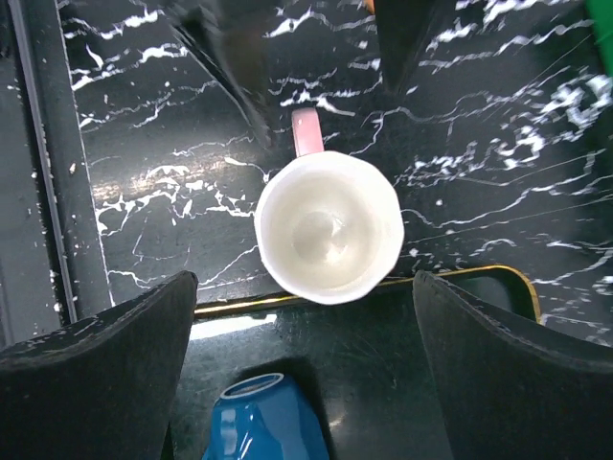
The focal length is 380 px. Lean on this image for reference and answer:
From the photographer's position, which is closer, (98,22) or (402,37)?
(402,37)

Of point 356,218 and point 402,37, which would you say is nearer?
point 402,37

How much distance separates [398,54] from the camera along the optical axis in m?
0.217

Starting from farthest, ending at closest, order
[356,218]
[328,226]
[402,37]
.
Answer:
[328,226], [356,218], [402,37]

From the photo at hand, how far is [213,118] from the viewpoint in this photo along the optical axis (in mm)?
324

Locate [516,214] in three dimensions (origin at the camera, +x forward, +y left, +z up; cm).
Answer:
(32.5, -18.0, 1.7)

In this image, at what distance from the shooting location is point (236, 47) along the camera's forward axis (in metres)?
0.136

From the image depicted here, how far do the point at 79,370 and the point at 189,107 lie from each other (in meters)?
0.293

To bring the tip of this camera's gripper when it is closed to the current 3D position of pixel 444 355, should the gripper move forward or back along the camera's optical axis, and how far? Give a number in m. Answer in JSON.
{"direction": "back", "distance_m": 0.034}

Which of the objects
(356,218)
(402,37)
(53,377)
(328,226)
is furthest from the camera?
(328,226)

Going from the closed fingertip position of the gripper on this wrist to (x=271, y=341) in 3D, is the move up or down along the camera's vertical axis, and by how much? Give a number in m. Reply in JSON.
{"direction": "down", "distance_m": 0.069}

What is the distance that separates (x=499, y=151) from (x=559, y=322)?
15.6cm

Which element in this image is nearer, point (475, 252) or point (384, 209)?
point (384, 209)

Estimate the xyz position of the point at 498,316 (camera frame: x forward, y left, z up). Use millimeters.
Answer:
(95, -48, -21)

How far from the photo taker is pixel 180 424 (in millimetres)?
301

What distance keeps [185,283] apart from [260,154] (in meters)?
0.207

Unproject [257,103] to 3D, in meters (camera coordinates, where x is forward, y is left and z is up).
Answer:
(0.176, 0.025, 0.062)

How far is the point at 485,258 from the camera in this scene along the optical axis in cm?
32.1

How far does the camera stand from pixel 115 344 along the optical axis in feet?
0.281

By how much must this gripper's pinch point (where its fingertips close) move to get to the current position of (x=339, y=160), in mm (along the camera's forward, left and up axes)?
(61, -18, 61)

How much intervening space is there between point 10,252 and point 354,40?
1.138ft

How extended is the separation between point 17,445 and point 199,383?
0.262m

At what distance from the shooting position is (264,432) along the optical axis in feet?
0.767

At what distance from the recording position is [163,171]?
1.049 feet

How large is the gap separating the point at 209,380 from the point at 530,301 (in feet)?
0.878

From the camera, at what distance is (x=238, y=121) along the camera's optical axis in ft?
1.065

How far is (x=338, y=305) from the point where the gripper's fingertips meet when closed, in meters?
0.170
